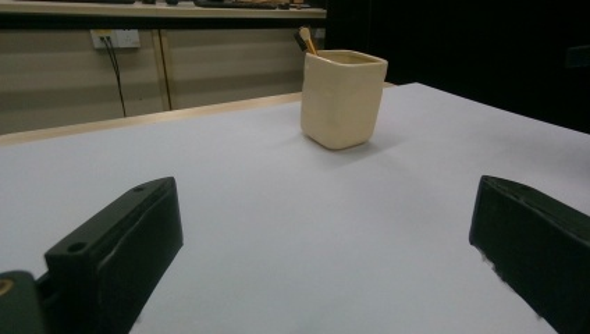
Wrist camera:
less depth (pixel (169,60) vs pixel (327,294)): pixel (327,294)
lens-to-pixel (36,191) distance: 28.2 centimetres
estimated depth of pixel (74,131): 43.6 centimetres
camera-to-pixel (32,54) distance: 111.5 centimetres
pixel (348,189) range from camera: 31.8 centimetres
